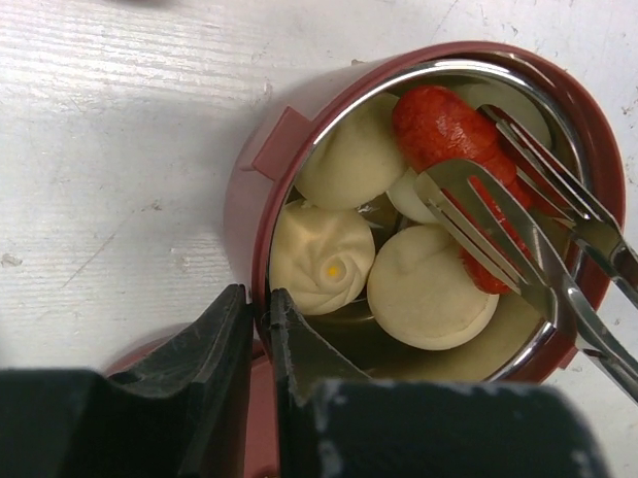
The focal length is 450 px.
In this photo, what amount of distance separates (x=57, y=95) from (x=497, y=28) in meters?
0.22

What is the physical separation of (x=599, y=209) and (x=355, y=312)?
4.33 inches

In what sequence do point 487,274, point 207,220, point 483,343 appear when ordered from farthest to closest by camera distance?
point 207,220 > point 483,343 > point 487,274

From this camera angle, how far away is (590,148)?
16.4 centimetres

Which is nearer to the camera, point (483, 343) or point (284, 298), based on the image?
point (284, 298)

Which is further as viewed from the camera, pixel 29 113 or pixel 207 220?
pixel 207 220

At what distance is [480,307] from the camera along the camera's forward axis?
0.620ft

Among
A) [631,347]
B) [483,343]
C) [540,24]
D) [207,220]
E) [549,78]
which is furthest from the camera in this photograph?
[631,347]

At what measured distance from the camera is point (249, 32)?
8.03 inches

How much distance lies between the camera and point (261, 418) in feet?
0.82

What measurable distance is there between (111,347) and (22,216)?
0.258 feet

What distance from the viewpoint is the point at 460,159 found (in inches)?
5.77

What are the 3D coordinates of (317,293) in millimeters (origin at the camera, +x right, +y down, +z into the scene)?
(-1, 25, 203)

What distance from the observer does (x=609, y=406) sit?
374mm

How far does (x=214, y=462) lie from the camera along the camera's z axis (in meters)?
0.07

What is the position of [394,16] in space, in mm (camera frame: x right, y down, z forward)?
(37, -110, 226)

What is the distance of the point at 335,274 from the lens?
7.90 inches

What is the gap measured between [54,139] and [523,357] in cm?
22.0

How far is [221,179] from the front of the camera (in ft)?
0.71

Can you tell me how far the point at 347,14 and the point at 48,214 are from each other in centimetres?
17.0

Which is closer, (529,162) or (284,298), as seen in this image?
(284,298)

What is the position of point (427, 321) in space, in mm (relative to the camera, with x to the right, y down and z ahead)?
(45, 35, 192)

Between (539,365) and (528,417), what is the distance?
0.568 ft
